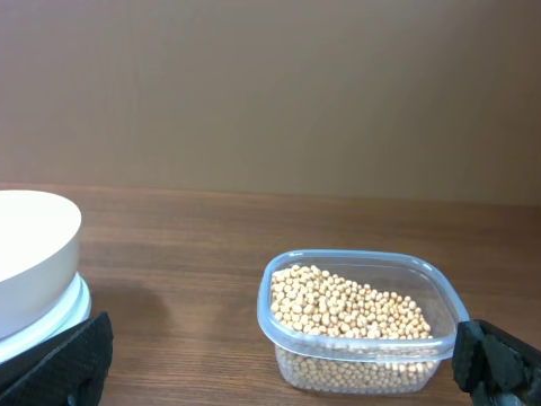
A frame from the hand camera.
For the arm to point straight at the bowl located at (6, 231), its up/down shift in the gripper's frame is 10 cm down.
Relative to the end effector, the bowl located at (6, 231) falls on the left.
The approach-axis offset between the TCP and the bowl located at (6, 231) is 23 cm.
